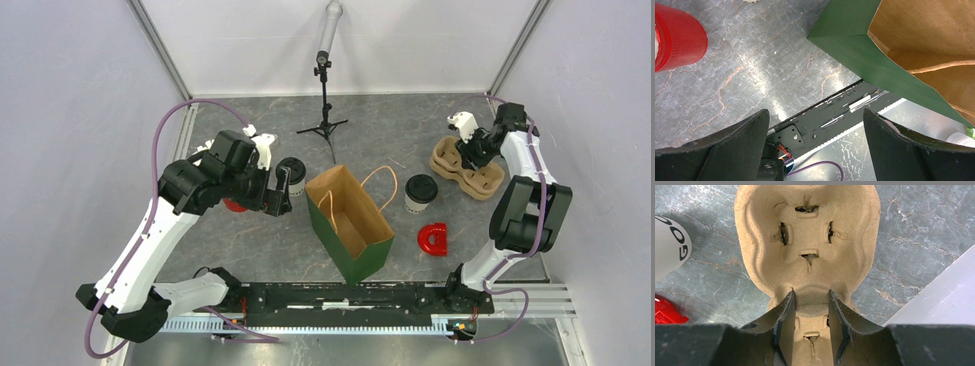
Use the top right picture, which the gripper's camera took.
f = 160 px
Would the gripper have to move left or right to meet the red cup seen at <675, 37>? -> Left, I think.
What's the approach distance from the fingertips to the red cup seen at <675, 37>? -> About 11.8 cm, forward only.
